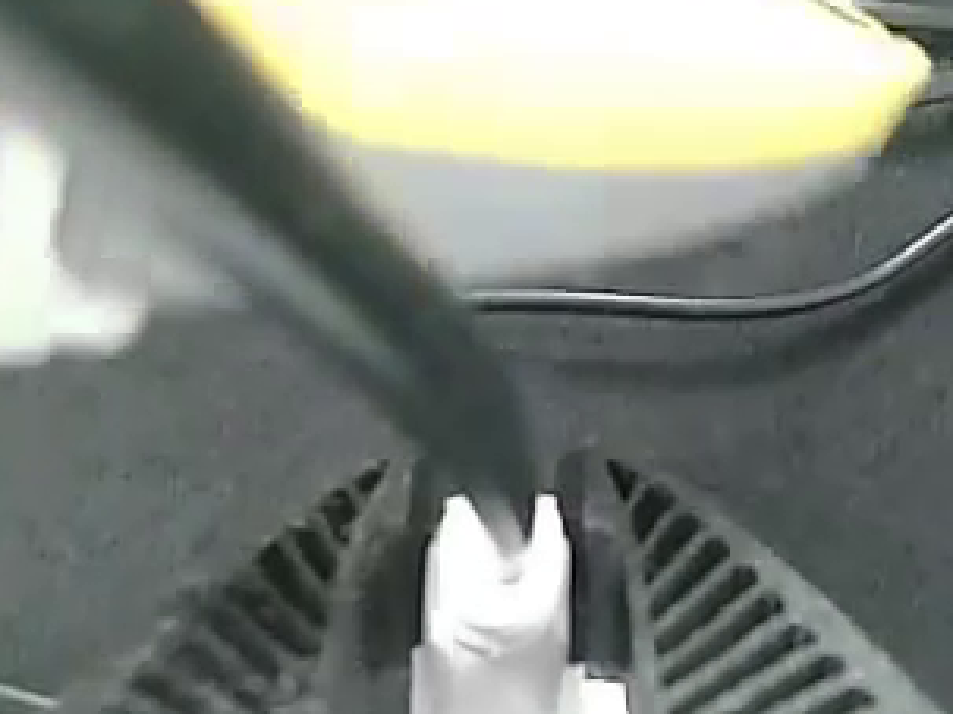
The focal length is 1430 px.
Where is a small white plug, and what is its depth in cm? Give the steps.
Location: (495, 702)
Endpoints: (423, 640), (567, 640)
Size in the image = 567 - 423 = 144 px
Physical size ≈ 1.2 cm
Distance = focal length * physical size / size in the image = 1430 * 1.2 / 144 = 11.9 cm
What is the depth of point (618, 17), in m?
0.092
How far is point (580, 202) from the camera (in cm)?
9.5
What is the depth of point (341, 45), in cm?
8.5
